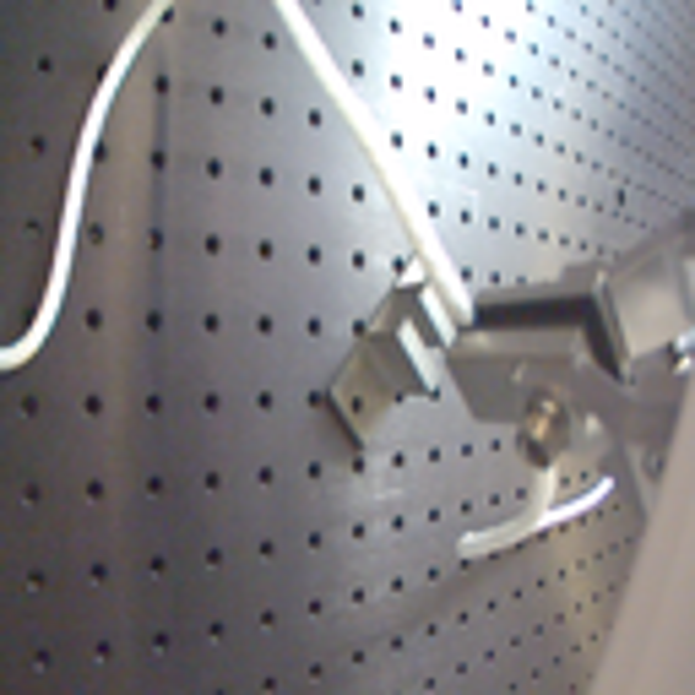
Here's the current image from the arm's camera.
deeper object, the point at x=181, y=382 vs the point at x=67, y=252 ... point at x=181, y=382
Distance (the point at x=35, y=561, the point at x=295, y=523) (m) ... 0.113
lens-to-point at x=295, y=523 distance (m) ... 0.250
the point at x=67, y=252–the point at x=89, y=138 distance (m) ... 0.034
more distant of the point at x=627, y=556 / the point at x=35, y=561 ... point at x=627, y=556
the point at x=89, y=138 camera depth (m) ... 0.194
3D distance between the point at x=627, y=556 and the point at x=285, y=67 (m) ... 0.380
